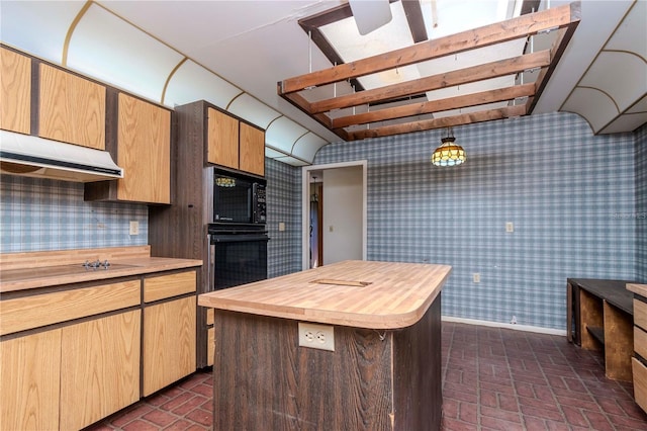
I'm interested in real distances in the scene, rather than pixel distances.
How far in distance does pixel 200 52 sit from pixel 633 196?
449 centimetres

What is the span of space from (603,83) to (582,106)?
0.63 meters

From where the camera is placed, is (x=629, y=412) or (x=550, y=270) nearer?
(x=629, y=412)

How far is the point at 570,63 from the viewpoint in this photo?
2.43 metres

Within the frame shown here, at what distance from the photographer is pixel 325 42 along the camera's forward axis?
2291 mm

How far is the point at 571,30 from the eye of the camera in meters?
1.49

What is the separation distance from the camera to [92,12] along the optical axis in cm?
188

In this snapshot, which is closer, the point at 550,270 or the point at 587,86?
the point at 587,86

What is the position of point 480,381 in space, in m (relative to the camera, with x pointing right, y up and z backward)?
(1.24, -1.31, -2.38)

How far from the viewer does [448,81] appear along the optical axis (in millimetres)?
2064

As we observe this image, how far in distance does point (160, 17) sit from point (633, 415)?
402cm

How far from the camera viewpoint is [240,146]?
2.94m

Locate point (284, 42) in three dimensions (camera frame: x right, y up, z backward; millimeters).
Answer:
(-296, 1313, -2295)

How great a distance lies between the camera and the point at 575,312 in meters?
3.11

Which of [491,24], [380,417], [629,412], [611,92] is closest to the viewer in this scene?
[380,417]

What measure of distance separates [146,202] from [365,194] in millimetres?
2920

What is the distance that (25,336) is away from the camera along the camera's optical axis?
4.90 ft

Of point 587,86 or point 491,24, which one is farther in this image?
point 587,86

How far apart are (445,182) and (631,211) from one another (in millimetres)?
1892

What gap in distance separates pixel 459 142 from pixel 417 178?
70 cm

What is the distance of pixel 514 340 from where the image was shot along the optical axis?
10.6 ft

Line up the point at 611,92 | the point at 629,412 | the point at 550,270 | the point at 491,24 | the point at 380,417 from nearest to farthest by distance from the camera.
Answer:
the point at 380,417
the point at 491,24
the point at 629,412
the point at 611,92
the point at 550,270

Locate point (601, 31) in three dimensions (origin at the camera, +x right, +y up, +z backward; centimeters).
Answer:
(184, 122, -200)
